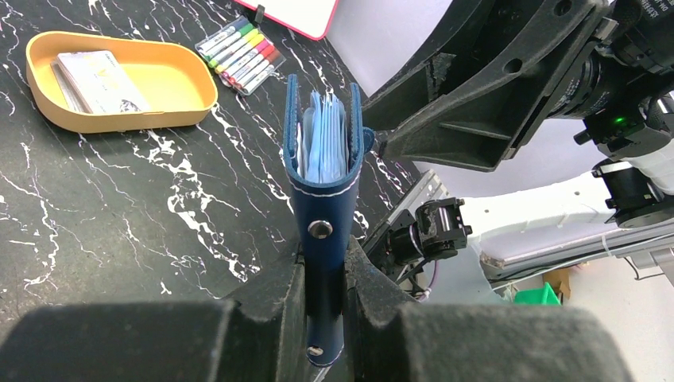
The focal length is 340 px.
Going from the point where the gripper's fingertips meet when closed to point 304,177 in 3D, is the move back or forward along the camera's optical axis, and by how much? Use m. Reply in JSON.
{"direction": "back", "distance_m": 0.053}

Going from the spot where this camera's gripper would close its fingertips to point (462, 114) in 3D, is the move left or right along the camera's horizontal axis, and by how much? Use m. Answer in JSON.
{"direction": "right", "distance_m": 0.079}

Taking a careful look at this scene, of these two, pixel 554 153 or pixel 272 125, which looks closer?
pixel 272 125

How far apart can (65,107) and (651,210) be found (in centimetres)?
67.7

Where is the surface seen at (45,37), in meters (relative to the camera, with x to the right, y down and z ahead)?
(-0.288, -0.158, 0.343)

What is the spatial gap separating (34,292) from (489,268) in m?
0.861

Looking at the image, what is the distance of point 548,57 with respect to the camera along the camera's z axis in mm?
184

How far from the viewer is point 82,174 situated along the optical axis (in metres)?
0.351

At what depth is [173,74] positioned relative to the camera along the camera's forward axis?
46.3 cm

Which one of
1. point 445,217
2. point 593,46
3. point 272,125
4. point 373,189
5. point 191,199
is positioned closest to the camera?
point 593,46

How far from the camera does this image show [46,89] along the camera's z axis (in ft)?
1.154

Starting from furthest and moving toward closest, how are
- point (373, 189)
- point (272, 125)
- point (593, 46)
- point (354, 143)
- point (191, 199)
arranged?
1. point (373, 189)
2. point (272, 125)
3. point (191, 199)
4. point (593, 46)
5. point (354, 143)

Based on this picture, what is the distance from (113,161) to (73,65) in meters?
0.109

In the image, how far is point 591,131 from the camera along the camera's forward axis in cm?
27.7

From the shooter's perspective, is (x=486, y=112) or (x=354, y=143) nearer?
(x=354, y=143)

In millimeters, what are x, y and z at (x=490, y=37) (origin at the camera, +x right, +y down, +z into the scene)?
(95, -93, 202)

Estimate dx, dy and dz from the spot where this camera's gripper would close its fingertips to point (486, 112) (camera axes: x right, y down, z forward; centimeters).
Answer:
(9.5, -6.7, 5.5)

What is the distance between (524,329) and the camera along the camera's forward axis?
0.104 ft

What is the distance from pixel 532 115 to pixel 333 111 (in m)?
0.151

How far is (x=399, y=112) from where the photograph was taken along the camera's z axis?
0.720 feet

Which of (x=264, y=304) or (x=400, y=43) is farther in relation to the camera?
(x=400, y=43)

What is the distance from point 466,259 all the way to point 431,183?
19.6 centimetres

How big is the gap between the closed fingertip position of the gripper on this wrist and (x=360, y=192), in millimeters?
489

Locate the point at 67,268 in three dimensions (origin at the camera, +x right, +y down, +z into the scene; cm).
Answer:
(-24.2, 6.8, 31.2)

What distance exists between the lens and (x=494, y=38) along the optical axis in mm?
200

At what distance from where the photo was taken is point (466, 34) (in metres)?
0.204

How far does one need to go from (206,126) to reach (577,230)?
757mm
